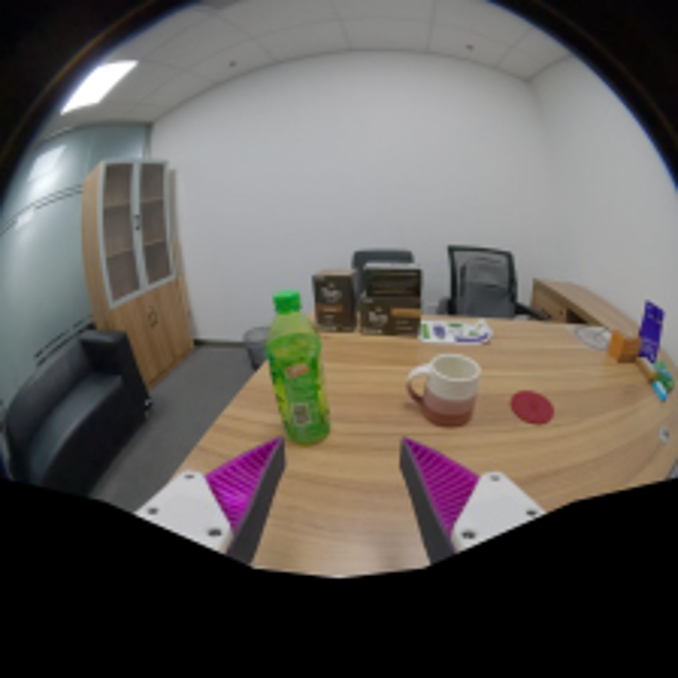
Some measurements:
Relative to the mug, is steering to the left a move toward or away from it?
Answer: Away from.
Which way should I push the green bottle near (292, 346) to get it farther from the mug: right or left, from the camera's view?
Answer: Left.
